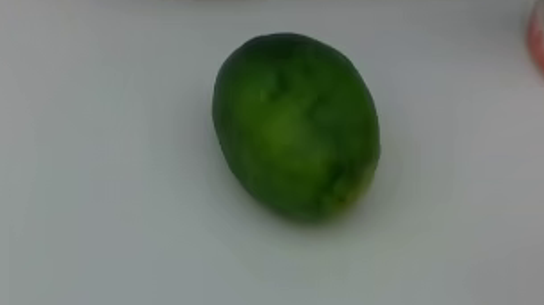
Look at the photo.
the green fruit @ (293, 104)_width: 6.4 cm
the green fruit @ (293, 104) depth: 42.1 cm
